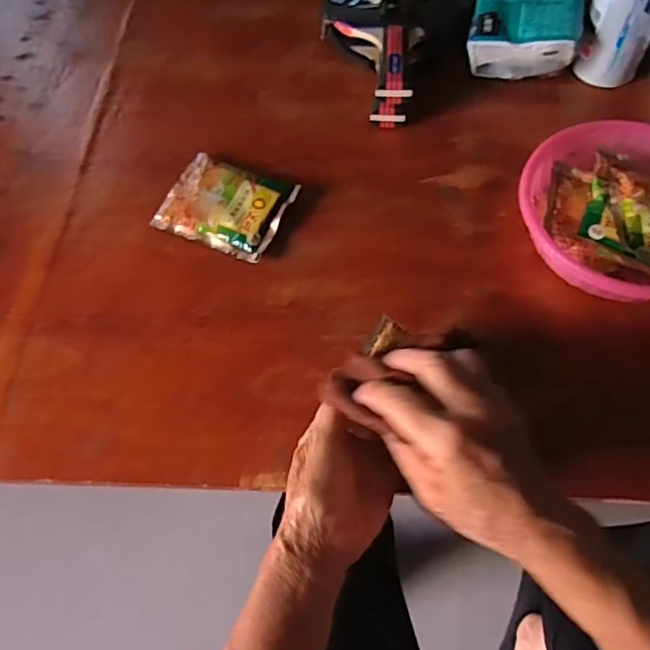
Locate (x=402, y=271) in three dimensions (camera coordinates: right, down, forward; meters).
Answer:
(0.067, -0.046, 0.488)

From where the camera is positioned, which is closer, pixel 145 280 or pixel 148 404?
pixel 148 404

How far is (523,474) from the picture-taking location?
0.32 meters

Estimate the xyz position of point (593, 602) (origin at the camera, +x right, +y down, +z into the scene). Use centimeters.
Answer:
(13.5, 13.9, 28.8)

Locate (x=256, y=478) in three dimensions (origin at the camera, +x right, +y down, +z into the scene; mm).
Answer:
(-48, 110, 422)

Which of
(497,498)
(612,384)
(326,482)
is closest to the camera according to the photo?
(497,498)

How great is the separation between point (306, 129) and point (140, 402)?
0.30 metres

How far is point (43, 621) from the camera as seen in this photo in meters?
1.07

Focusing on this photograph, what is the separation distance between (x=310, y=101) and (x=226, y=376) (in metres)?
0.30

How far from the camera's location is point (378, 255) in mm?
495

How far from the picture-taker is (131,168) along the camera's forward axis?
0.56 m

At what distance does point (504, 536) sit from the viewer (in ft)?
1.00

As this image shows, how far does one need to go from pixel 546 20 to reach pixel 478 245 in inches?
9.10

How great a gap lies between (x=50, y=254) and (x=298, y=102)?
280 mm

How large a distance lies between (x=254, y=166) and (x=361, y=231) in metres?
0.12

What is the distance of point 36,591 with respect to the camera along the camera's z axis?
1063 millimetres

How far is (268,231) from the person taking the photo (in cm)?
50.6

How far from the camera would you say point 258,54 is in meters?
0.62

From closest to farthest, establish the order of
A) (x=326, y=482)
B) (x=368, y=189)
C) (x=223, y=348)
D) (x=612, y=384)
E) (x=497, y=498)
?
(x=497, y=498) < (x=326, y=482) < (x=612, y=384) < (x=223, y=348) < (x=368, y=189)

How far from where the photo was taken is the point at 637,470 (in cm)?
39.9

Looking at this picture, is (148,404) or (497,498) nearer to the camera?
(497,498)

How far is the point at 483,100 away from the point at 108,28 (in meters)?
0.44

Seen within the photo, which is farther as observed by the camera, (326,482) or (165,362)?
(165,362)
